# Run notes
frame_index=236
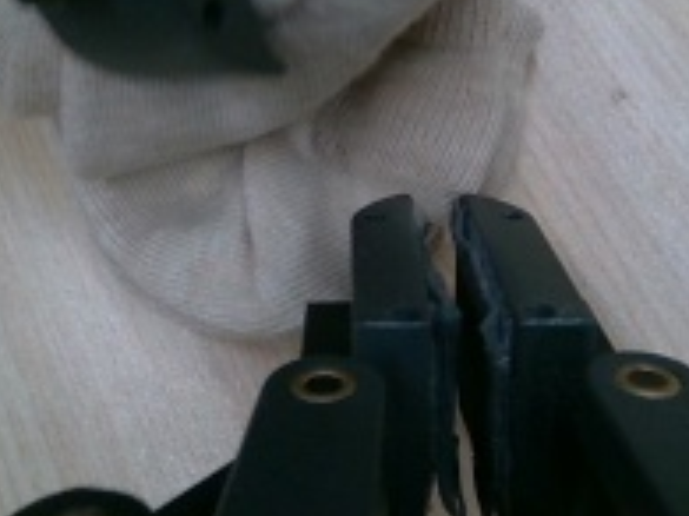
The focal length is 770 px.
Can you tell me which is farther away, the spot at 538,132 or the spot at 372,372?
the spot at 538,132

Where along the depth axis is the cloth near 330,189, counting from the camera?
0.105 m

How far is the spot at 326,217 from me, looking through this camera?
0.105 m

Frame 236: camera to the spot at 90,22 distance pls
0.079 m

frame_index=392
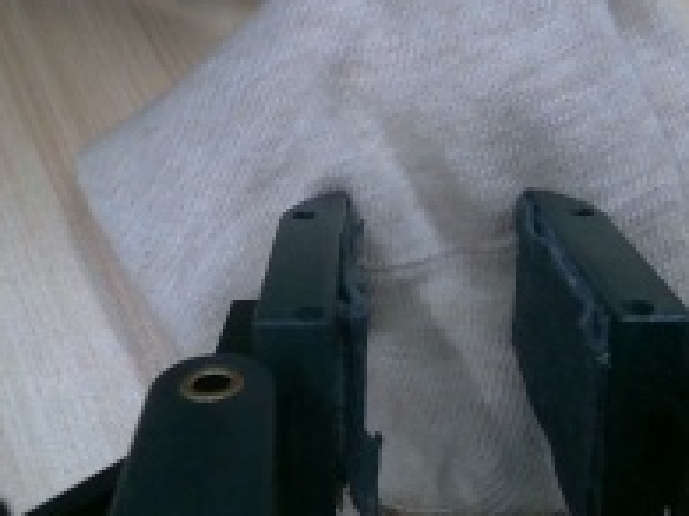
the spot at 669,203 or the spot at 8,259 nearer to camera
the spot at 669,203

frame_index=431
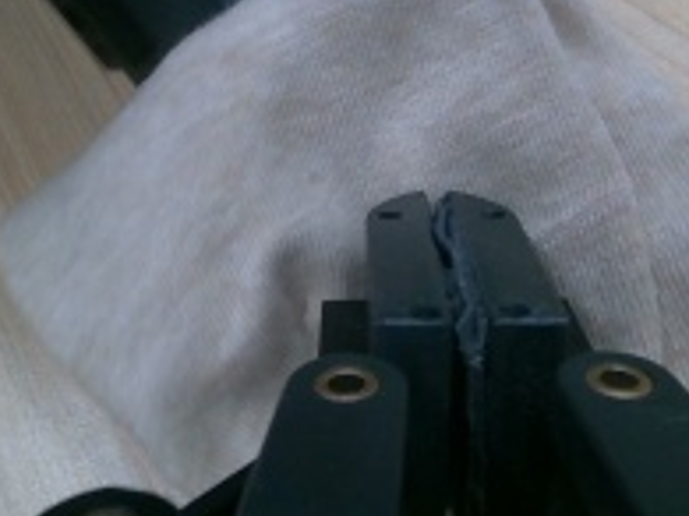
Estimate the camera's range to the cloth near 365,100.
0.088 m

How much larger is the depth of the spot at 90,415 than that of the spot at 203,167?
0.031 m

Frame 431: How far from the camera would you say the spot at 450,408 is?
0.074 m

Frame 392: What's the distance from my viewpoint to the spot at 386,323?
0.095 m

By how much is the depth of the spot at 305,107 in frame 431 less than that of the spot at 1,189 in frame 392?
0.053 m

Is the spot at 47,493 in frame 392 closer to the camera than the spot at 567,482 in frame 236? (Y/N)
N

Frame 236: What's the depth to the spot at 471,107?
0.105 m

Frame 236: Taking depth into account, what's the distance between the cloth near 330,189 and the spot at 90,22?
0.039 m

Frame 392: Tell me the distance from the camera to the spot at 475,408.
0.091 m

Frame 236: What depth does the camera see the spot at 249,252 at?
0.107 m

